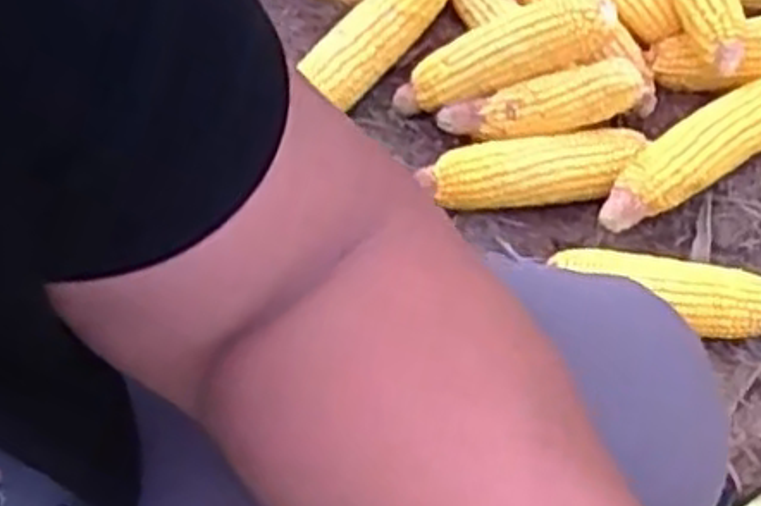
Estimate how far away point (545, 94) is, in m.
0.888
